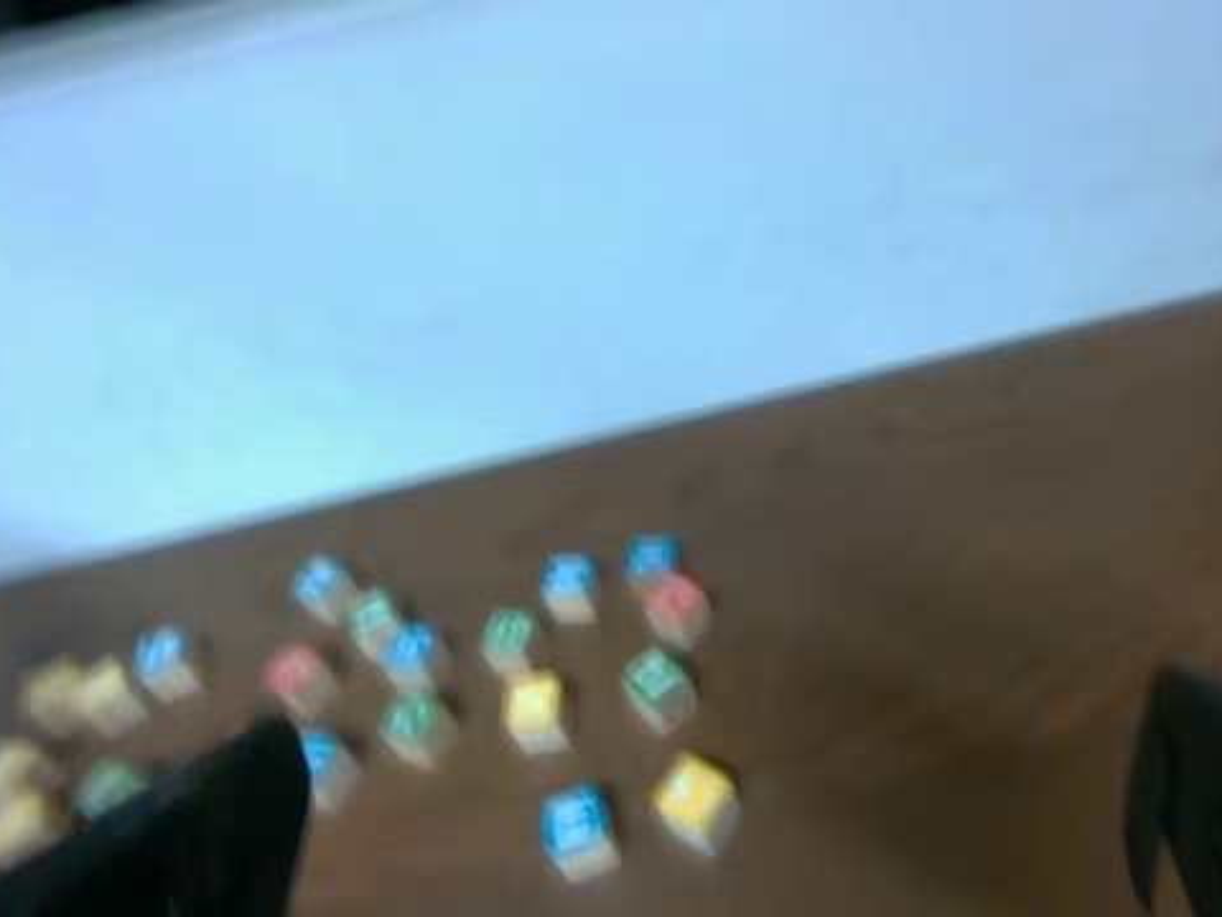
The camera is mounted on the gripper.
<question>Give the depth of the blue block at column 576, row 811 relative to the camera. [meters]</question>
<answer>0.434 meters</answer>
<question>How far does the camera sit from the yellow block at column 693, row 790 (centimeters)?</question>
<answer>43.3 centimeters</answer>
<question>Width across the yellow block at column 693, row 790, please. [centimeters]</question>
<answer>3.5 centimeters</answer>
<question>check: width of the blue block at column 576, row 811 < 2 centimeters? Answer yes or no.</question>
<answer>no</answer>
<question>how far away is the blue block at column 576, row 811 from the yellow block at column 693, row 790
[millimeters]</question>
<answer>63 millimeters</answer>
